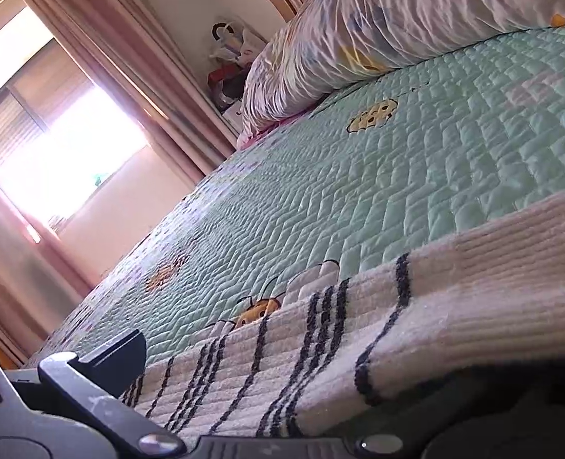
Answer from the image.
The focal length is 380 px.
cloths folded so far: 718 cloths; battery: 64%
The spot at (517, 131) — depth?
17.5 cm
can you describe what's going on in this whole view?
the camera is tilted and looks low across a bed with a pale green quilted cover that has cartoon-like prints on it. a white cloth with black stripes lies across the front, and there's a puffy, pale patterned bundle of bedding at the far end. a bright window with pinkish curtains is on the left, and dark gripper parts show along the bottom.
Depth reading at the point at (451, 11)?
33.4 cm
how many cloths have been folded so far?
718 cloths have been folded so far.
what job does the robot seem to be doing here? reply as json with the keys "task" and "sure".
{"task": "handling or folding a striped cloth on a bed", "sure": false}
